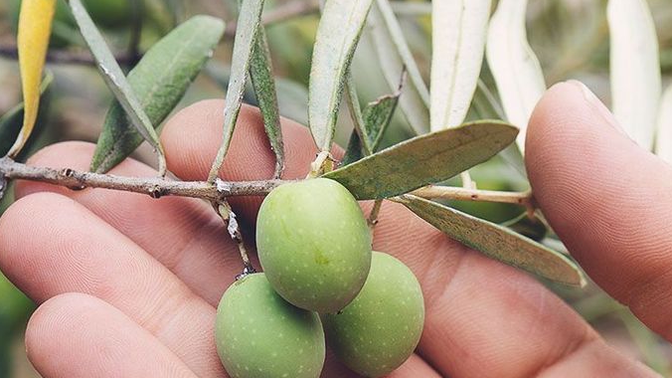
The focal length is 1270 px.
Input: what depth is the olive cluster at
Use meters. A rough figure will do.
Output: 0.20
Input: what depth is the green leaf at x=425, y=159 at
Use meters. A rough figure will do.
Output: 0.19
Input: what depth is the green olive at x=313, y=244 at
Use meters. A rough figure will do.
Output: 0.19
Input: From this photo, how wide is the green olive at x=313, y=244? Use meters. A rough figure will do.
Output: 0.02
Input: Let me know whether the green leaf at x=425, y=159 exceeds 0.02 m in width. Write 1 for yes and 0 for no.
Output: 0
